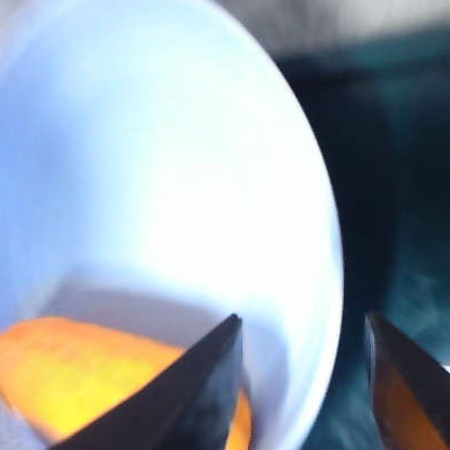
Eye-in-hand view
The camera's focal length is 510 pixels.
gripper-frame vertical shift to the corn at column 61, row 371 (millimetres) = down 52
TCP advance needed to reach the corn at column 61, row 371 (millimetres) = 49
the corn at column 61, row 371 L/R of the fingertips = left
